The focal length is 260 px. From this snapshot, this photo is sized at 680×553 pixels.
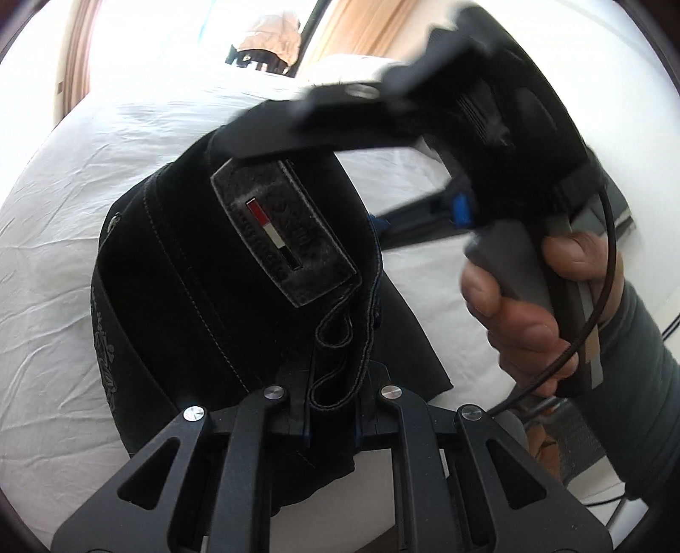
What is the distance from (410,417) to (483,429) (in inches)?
0.84

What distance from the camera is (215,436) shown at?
5.7cm

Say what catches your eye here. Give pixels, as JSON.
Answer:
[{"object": "bright window", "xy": [163, 35]}, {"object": "white bed", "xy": [63, 212]}]

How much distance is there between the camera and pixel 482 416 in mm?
58

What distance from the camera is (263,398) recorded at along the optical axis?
0.07m

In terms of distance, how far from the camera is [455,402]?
0.32 m

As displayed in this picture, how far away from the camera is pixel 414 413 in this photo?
62 mm

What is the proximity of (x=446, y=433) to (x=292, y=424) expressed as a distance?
1.70 inches

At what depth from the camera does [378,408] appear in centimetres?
7.1

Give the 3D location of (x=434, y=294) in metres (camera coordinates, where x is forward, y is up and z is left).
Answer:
(0.450, -0.036, -0.178)

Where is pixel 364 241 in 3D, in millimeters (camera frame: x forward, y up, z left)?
(101, 13, -11)

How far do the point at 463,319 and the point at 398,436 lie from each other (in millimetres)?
445

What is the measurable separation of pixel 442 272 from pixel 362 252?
17.88 inches

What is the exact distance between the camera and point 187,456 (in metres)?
0.04

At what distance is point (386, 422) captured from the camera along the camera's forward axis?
0.07m
